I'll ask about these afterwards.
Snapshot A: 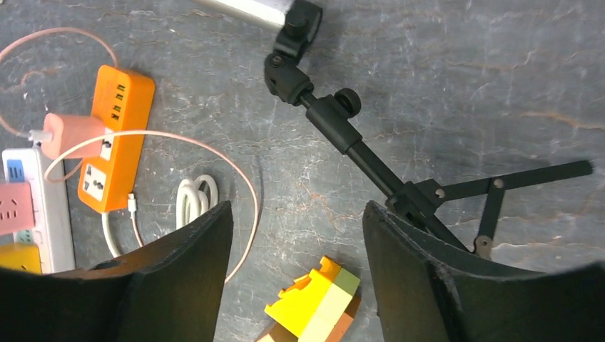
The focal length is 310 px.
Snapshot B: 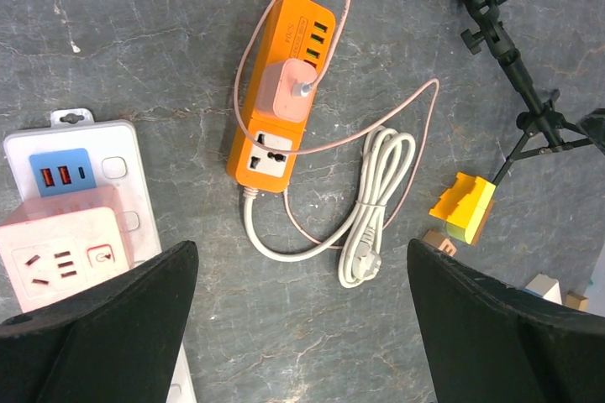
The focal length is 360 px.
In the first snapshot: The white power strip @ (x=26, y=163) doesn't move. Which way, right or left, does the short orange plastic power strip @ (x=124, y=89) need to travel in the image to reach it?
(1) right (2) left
(2) left
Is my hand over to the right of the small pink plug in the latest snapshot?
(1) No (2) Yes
(2) Yes
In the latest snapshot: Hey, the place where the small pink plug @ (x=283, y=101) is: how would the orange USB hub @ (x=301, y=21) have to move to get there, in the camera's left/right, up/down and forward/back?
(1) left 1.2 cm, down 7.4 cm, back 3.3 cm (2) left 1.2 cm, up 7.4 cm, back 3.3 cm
(1) left 1.2 cm, down 7.4 cm, back 3.3 cm
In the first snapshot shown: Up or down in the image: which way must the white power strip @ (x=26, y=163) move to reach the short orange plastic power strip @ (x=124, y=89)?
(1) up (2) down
(1) up
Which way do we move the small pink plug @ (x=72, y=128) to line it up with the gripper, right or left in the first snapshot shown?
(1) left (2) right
(2) right
